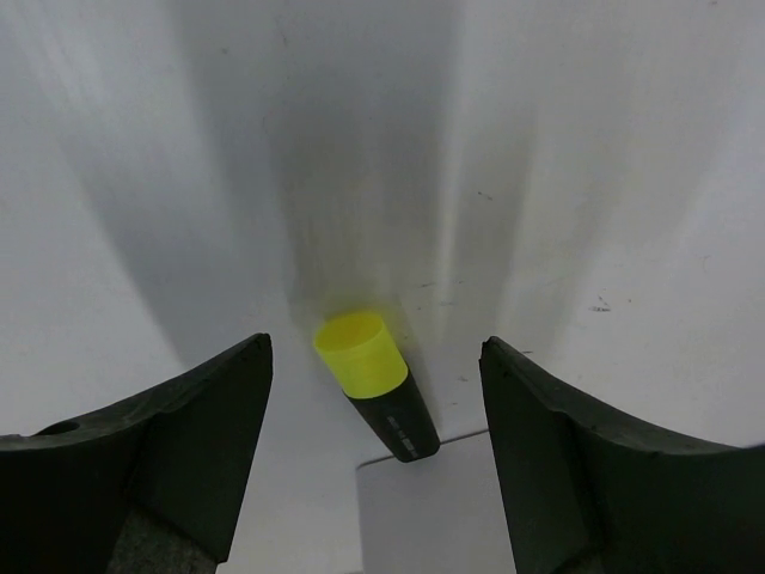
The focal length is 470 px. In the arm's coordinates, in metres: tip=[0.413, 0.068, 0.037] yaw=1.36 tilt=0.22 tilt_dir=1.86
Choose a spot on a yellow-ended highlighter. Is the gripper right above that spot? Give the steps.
Yellow-ended highlighter: at (354, 343)
Where the gripper would land: (365, 297)
Gap right in the image ~ -0.006 m
Gap up in the image ~ -0.009 m
Image right, in the arm's axes = (cos(yaw), sin(yaw)) = (cos(1.36), sin(1.36)) = (0.209, 0.978)
Image up, in the arm's axes = (-sin(yaw), cos(yaw)) = (-0.978, 0.209)
Move = gap right * image right + gap up * image up = -0.006 * (0.209, 0.978) + (-0.009) * (-0.978, 0.209) = (0.008, -0.008) m
Target = tip + move = (0.413, 0.068) + (0.008, -0.008) = (0.421, 0.060) m
Length of the move = sqrt(0.008**2 + (-0.008)**2) = 0.011 m
Lined up (within 0.02 m)? 0.011 < 0.02, so yes
